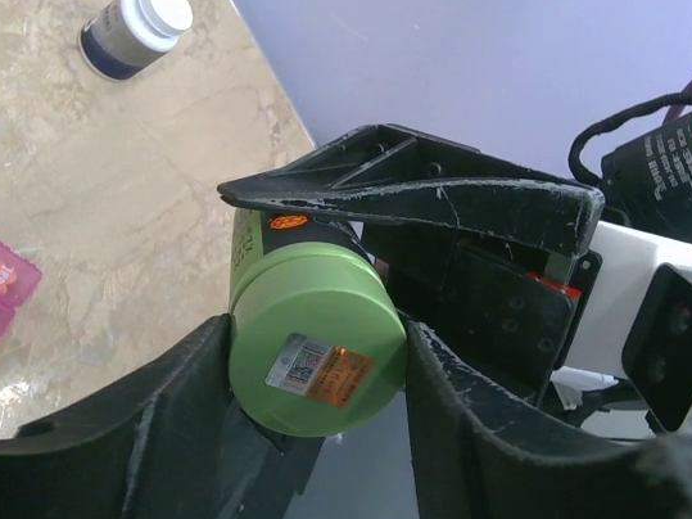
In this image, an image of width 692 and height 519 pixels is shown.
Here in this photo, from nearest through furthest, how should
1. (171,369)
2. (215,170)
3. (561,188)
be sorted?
(171,369) < (561,188) < (215,170)

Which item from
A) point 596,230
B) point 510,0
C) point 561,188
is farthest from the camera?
point 510,0

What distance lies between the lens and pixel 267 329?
128 millimetres

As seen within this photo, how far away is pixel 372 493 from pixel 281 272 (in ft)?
1.697

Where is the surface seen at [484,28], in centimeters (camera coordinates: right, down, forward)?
(15.6, -25.9, 55.3)

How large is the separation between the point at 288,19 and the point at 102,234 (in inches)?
15.12

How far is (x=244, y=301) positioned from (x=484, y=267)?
99 millimetres

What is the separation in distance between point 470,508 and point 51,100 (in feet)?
1.333

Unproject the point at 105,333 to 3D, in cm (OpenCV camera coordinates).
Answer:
(-17.5, 5.4, 36.5)

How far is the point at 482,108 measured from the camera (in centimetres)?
60.7

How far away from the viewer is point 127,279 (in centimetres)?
38.9

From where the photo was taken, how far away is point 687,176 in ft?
0.663

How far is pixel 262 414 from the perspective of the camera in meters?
0.139

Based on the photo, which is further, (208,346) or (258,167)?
(258,167)

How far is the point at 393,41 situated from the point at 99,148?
36.6 cm

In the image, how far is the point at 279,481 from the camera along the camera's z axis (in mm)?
464

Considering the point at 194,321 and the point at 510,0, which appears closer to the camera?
the point at 194,321

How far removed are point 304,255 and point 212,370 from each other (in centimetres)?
4.1

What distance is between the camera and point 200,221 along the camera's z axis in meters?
0.464

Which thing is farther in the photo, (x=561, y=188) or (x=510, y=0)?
(x=510, y=0)

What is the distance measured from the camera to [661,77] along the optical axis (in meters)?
0.525

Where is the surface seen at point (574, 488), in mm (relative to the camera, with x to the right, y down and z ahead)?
(22, 22, 47)

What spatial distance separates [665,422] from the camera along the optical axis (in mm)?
151
